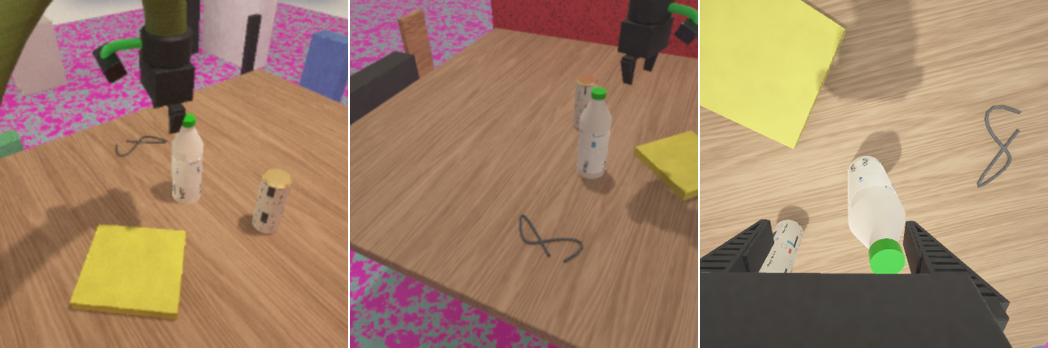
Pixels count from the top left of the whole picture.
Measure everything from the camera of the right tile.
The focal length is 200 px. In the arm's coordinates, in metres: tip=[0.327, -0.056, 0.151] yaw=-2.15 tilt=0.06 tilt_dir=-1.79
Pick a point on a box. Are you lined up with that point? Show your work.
Box: pixel (760, 62)
Spot straight below the gripper: (843, 140)
Error right in the image ≈ -0.107 m
Error up in the image ≈ 0.108 m
Image right, in the arm's axes = (cos(yaw), sin(yaw)) = (cos(-2.15), sin(-2.15)) = (-0.547, -0.837)
Image up, in the arm's axes = (-sin(yaw), cos(yaw)) = (0.837, -0.547)
Move = error right · image right + error up · image up = -0.107 · (-0.547, -0.837) + 0.108 · (0.837, -0.547) = (0.149, 0.030) m
Target = tip + move = (0.327, -0.056) + (0.149, 0.030) = (0.476, -0.026) m
Distance to move = √(0.149² + 0.030²) = 0.152 m
Lined up (within 0.02 m)? 0.152 ≥ 0.02, so no
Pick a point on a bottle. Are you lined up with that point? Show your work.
Bottle: pixel (876, 214)
Spot straight below the gripper: (843, 140)
Error right in the image ≈ 0.034 m
Error up in the image ≈ -0.035 m
Image right, in the arm's axes = (cos(yaw), sin(yaw)) = (cos(-2.15), sin(-2.15)) = (-0.547, -0.837)
Image up, in the arm's axes = (-sin(yaw), cos(yaw)) = (0.837, -0.547)
Move = error right · image right + error up · image up = 0.034 · (-0.547, -0.837) + (-0.035) · (0.837, -0.547) = (-0.048, -0.009) m
Target = tip + move = (0.327, -0.056) + (-0.048, -0.009) = (0.279, -0.065) m
Distance to move = √((-0.048)² + (-0.009)²) = 0.049 m
Lined up (within 0.02 m)? 0.049 ≥ 0.02, so no
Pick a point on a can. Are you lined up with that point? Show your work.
Can: pixel (783, 247)
Spot straight below the gripper: (843, 140)
Error right in the image ≈ -0.093 m
Error up in the image ≈ -0.150 m
Image right, in the arm's axes = (cos(yaw), sin(yaw)) = (cos(-2.15), sin(-2.15)) = (-0.547, -0.837)
Image up, in the arm's axes = (-sin(yaw), cos(yaw)) = (0.837, -0.547)
Move = error right · image right + error up · image up = -0.093 · (-0.547, -0.837) + (-0.150) · (0.837, -0.547) = (-0.075, 0.160) m
Target = tip + move = (0.327, -0.056) + (-0.075, 0.160) = (0.252, 0.104) m
Distance to move = √((-0.075)² + 0.160²) = 0.177 m
Lined up (within 0.02 m)? 0.177 ≥ 0.02, so no
